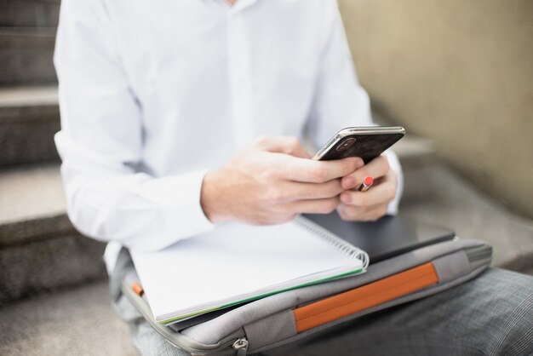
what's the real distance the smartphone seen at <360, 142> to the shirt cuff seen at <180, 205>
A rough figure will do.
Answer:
Roughly 195 mm.
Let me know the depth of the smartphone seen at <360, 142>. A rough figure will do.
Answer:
Roughly 459 mm.
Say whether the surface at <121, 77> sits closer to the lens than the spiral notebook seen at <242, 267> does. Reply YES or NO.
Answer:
NO.
